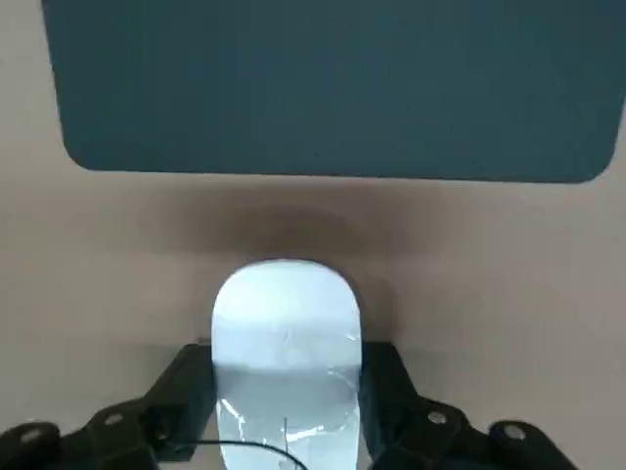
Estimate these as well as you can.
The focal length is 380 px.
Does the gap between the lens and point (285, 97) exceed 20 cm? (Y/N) N
